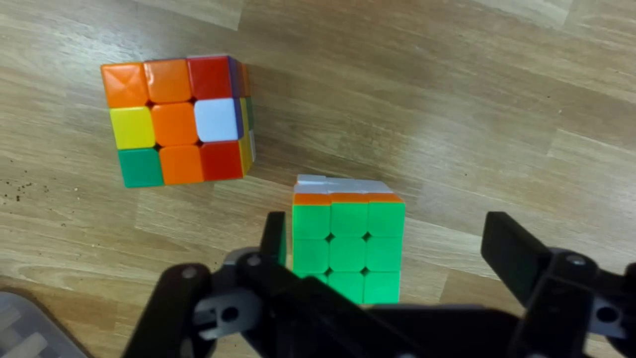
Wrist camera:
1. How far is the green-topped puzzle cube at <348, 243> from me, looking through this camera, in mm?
182mm.
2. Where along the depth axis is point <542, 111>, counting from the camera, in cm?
22.8cm.
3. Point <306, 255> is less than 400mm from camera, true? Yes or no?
Yes.
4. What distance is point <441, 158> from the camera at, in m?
0.234m.
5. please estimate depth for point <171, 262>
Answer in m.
0.247m.
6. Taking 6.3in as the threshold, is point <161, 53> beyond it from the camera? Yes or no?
Yes.
